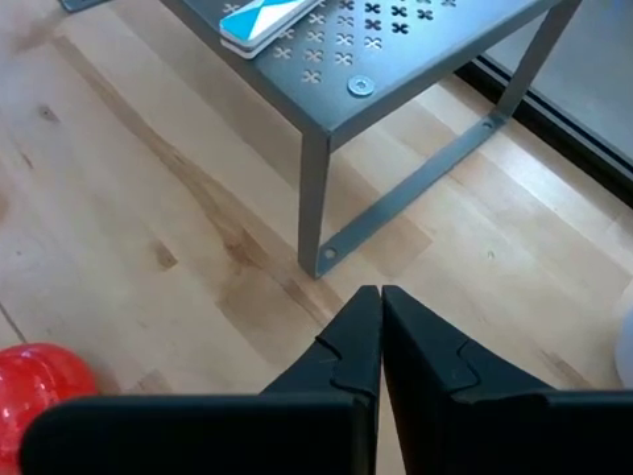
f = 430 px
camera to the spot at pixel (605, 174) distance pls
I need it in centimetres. about 31.0 cm
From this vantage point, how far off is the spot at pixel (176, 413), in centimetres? about 3.5 cm
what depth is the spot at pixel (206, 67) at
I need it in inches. about 13.6 in
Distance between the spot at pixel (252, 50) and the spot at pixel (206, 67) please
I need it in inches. about 8.3 in
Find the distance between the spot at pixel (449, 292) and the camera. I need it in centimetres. about 26.7 cm
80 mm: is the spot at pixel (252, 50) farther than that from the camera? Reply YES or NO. YES
